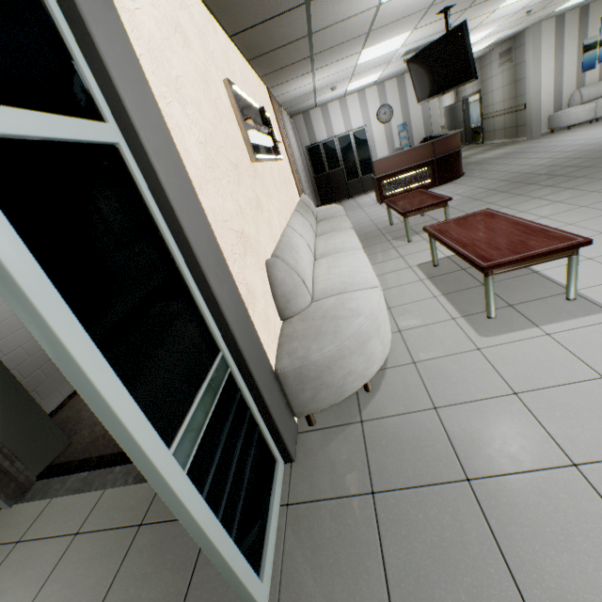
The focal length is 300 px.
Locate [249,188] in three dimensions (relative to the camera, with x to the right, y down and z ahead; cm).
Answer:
(-47, -104, 278)

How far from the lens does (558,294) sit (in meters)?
2.67

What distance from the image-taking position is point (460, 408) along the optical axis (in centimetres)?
196

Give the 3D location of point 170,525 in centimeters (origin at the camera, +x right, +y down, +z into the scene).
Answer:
(-81, 139, 186)

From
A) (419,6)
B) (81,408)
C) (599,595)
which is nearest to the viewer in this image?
(599,595)

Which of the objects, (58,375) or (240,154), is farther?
(58,375)

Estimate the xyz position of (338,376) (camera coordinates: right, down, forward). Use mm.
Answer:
(251, 512, 2035)

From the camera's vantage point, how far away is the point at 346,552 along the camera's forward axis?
4.77 feet

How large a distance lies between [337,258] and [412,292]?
38.5 inches

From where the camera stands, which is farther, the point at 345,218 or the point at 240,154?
the point at 345,218

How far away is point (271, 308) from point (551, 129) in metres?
13.3

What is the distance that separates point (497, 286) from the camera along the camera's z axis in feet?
10.2

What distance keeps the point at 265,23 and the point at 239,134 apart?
181cm

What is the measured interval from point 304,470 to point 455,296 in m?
2.32

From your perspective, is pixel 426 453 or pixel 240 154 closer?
pixel 426 453

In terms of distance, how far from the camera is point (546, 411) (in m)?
1.77

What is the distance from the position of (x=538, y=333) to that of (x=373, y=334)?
1.33 metres

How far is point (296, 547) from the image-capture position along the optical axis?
5.05ft

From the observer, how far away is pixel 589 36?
372 inches

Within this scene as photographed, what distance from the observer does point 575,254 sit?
238 centimetres

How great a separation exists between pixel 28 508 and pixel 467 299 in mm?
4220

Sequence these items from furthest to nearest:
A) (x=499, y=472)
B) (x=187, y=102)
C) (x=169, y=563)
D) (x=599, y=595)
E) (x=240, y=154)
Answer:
1. (x=240, y=154)
2. (x=187, y=102)
3. (x=169, y=563)
4. (x=499, y=472)
5. (x=599, y=595)

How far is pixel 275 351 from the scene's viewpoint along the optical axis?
227cm
